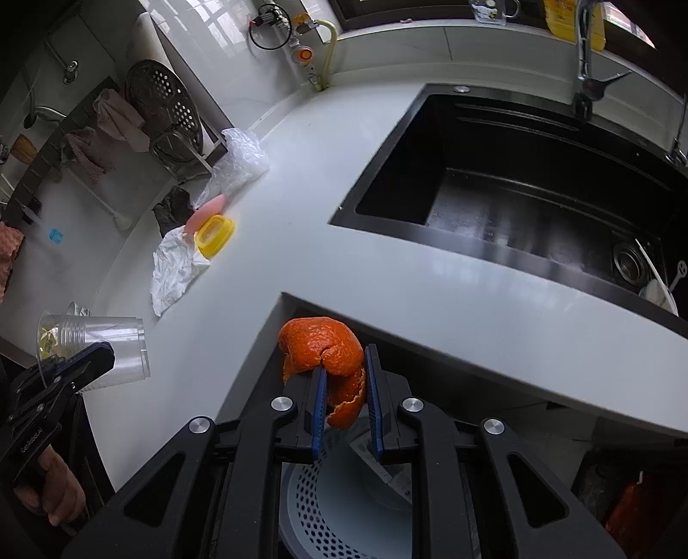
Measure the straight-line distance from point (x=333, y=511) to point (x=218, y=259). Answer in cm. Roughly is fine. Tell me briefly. Point (x=333, y=511) and point (x=218, y=259) are 43 cm apart.
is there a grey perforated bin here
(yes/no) Yes
